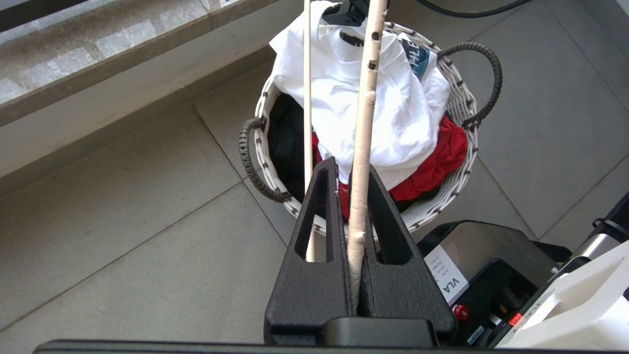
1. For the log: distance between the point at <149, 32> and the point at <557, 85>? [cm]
116.6 centimetres.
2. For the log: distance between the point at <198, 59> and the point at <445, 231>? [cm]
60.3 centimetres.
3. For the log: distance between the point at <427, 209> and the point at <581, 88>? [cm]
93.8 centimetres.
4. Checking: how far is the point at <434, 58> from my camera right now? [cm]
47.1 centimetres.
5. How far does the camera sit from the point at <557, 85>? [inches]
40.4 inches.
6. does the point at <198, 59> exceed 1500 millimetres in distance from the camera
No.
